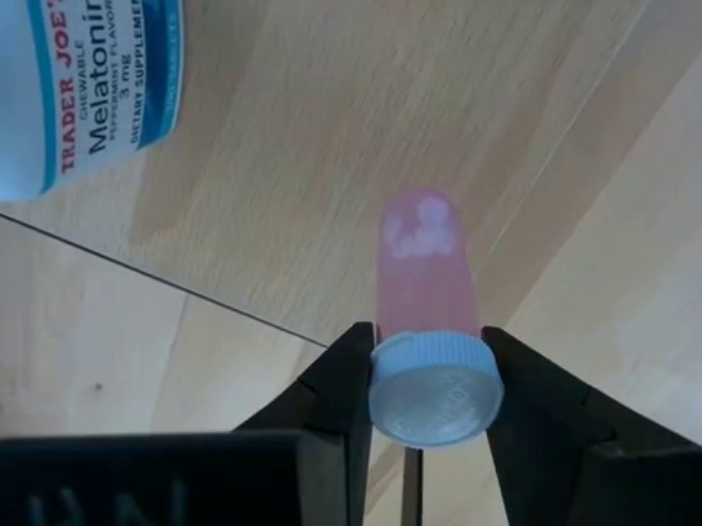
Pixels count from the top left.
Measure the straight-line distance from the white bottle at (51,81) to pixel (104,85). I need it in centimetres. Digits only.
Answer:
1.7
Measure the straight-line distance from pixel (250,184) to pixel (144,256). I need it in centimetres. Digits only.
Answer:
5.1
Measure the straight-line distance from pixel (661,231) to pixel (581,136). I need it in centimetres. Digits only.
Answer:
5.5
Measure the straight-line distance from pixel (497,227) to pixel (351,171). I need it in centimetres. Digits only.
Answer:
4.9
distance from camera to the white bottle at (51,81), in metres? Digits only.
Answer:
0.093
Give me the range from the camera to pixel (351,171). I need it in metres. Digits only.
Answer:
0.148
